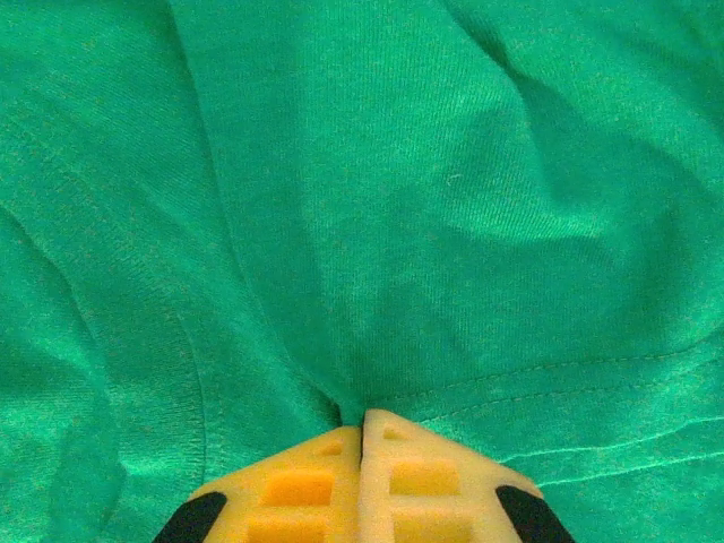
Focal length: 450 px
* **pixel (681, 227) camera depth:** 0.10 meters
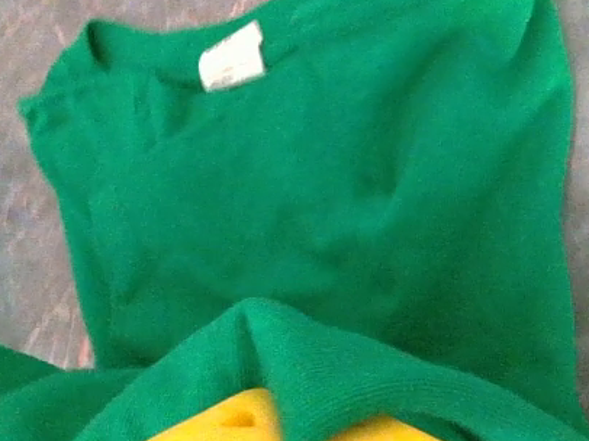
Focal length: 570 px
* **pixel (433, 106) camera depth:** 0.19 meters
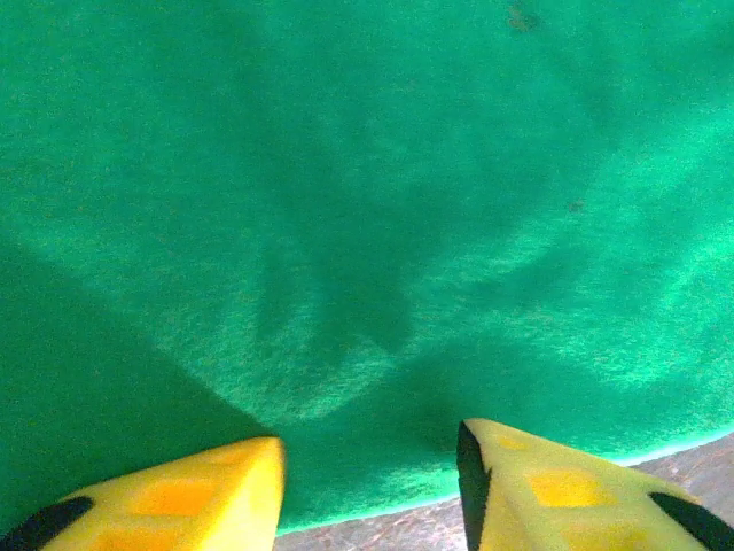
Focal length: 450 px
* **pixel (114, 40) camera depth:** 0.06 meters
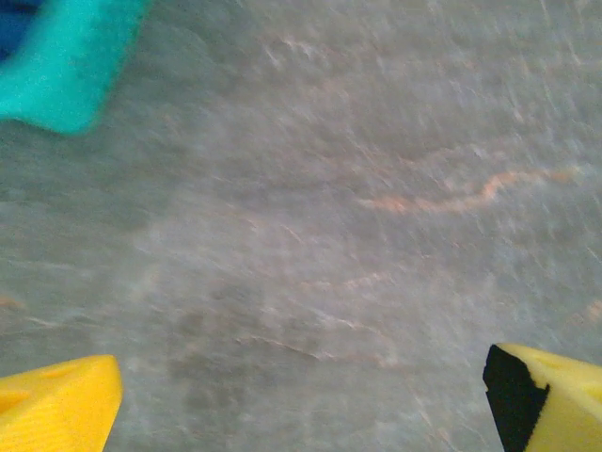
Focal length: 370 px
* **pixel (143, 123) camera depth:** 0.23 meters
